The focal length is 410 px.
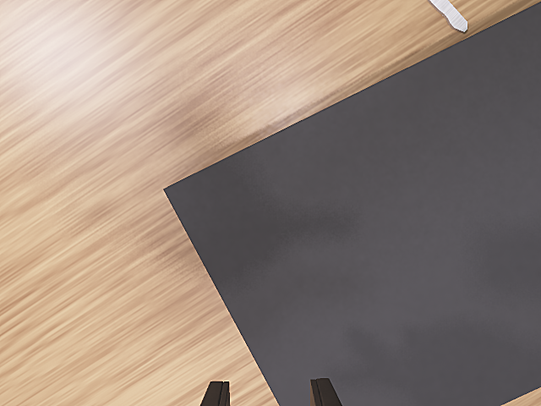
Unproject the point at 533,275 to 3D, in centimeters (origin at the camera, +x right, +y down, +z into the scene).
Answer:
(15.7, 4.3, 24.6)

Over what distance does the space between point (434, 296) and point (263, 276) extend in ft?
0.338

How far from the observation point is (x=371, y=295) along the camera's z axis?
0.801ft

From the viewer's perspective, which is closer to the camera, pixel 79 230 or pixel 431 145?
pixel 431 145

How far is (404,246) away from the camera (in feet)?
0.789

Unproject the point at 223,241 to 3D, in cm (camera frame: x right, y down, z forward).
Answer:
(-2.7, 2.2, 23.6)

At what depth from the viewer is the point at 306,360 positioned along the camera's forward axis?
249 millimetres

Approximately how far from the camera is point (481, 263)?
0.244 m

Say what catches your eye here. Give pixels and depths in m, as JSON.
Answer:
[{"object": "box", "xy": [390, 233], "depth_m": 0.239}, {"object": "key", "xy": [450, 14], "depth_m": 0.246}]

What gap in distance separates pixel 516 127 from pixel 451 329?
124 millimetres

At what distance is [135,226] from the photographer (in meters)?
0.261

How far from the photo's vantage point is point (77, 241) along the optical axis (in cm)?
26.1

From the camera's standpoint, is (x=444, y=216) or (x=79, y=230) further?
(x=79, y=230)

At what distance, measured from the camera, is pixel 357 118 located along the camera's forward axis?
9.00 inches

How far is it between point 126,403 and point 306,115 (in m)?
0.225

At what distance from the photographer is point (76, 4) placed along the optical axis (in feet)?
0.789

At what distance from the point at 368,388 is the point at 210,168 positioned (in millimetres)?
164
